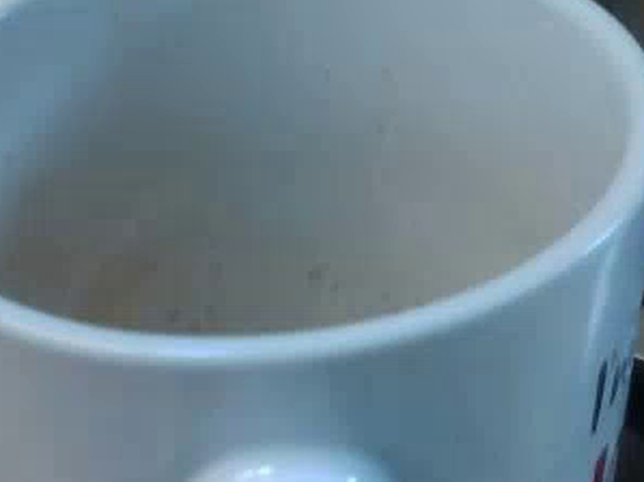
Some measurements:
- estimated 3D distance, the spot at pixel (x=462, y=160) to the spot at pixel (x=319, y=166): 2.0 centimeters.
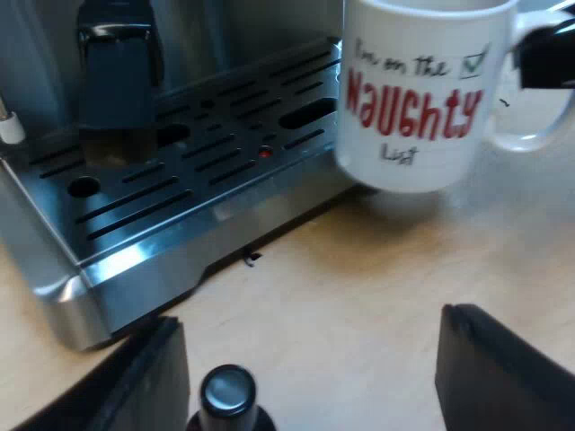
- estimated 3D distance, the bare wooden table near (x=359, y=305) to the spot at pixel (x=205, y=287): 10.0 centimeters.
